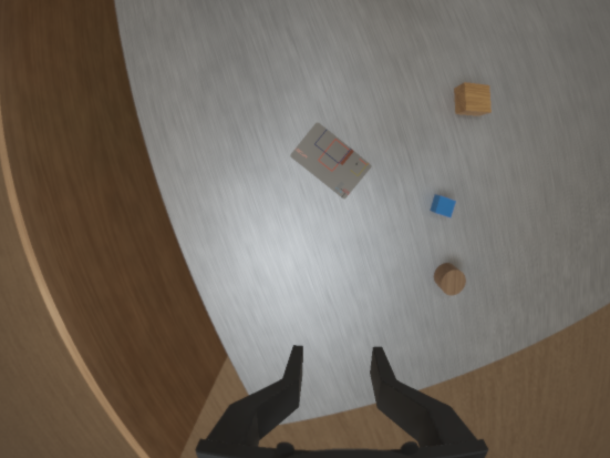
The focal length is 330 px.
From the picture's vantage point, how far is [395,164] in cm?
38.6

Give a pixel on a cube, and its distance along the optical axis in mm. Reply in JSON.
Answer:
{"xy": [443, 205], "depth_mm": 370}

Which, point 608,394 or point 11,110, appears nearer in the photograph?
point 11,110

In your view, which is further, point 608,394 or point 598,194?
point 608,394

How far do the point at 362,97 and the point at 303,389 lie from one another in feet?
1.365

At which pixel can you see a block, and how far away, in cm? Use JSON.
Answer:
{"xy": [472, 99], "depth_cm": 33.1}

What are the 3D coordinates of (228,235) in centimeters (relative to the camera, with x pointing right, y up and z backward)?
(-9.8, -0.8, -41.4)

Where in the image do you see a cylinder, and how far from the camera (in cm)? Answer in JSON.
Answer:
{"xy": [450, 278], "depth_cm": 37.7}

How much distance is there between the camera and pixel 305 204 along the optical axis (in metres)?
0.402

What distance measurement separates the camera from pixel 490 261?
1.315 feet

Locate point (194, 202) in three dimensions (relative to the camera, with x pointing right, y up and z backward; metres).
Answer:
(-0.144, 0.035, -0.409)

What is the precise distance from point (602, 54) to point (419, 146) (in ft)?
1.302

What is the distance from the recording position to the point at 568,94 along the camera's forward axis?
13.63 inches

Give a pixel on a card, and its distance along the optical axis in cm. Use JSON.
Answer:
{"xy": [330, 160], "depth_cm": 38.9}

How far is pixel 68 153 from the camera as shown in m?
0.436

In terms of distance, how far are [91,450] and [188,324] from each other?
198.6cm

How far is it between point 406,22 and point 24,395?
2.817m

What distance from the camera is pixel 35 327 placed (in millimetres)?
1373

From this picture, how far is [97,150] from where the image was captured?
522mm

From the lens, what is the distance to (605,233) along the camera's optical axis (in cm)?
37.9

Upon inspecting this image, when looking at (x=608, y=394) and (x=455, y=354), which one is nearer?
(x=455, y=354)
